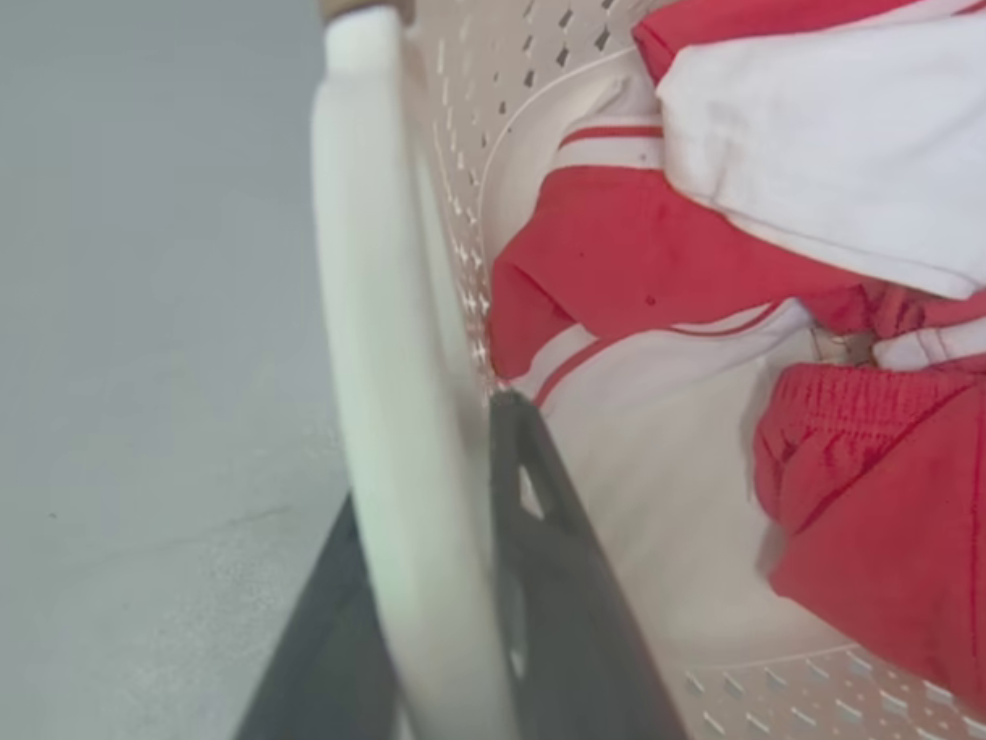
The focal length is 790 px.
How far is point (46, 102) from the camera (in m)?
0.300
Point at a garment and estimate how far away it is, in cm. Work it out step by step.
Location: (933, 144)
Edges: (886, 13), (962, 297)
Span in the image = √((962 - 886)² + (297 - 13)²) = 294 px
True span ≈ 8.7 cm
Depth = focal length · true span / span in the image = 790 · 8.7 / 294 = 23.4 cm
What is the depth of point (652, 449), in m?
0.269
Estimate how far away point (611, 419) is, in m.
0.271
